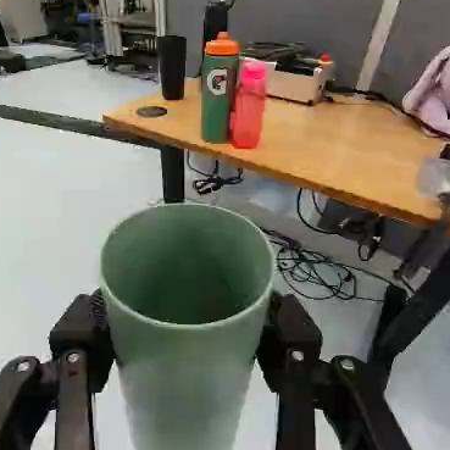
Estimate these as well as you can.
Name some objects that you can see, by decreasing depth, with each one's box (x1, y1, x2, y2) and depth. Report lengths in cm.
- black cup: [156, 35, 187, 100]; 76.9 cm
- pink bottle: [229, 61, 266, 149]; 61.1 cm
- green Gatorade bottle: [201, 32, 239, 143]; 55.7 cm

